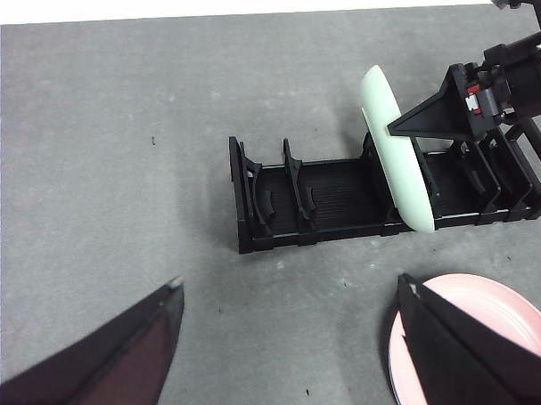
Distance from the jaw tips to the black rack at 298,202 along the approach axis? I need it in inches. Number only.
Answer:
12.9
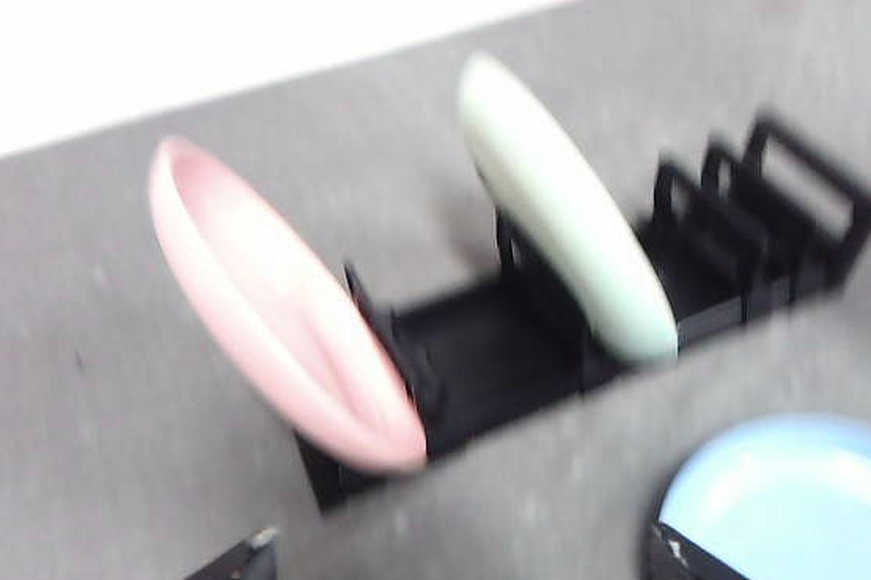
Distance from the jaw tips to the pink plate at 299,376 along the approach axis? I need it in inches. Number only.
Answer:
6.7
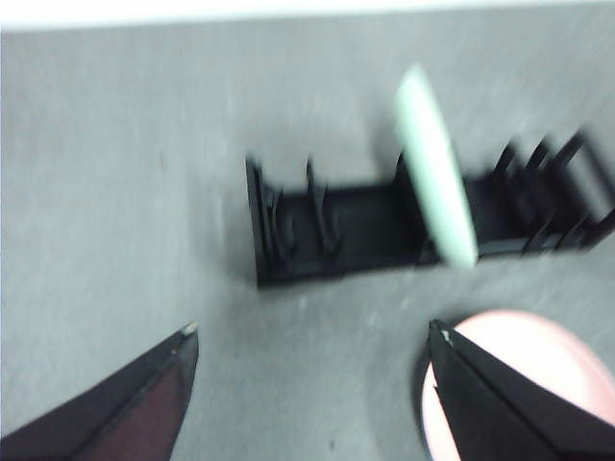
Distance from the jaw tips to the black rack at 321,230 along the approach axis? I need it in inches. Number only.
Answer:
13.2
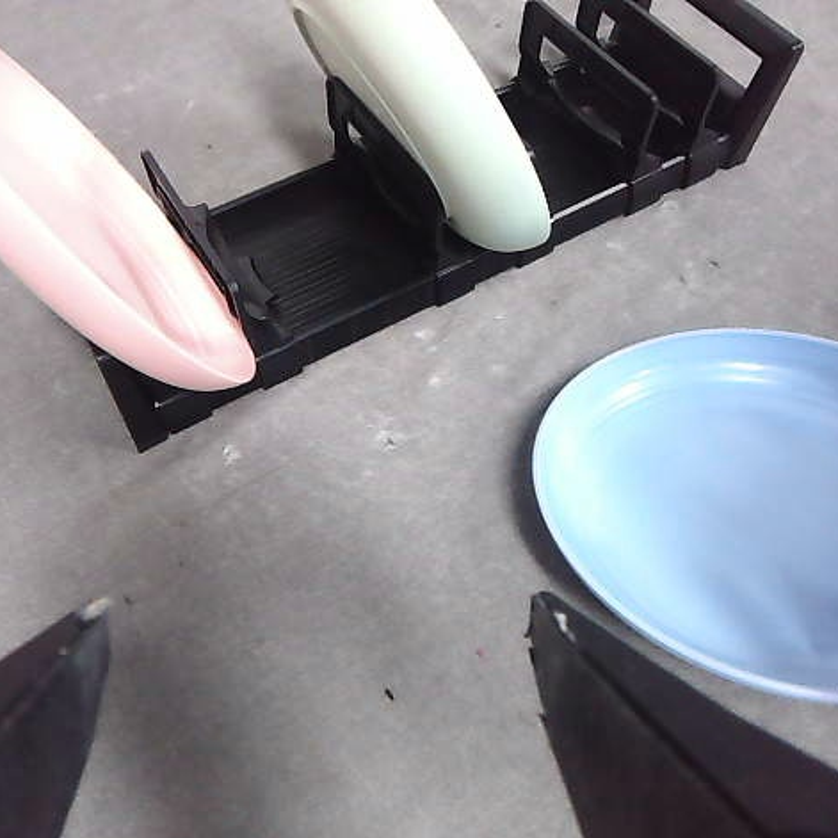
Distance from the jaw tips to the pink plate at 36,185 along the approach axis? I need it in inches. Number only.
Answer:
10.5
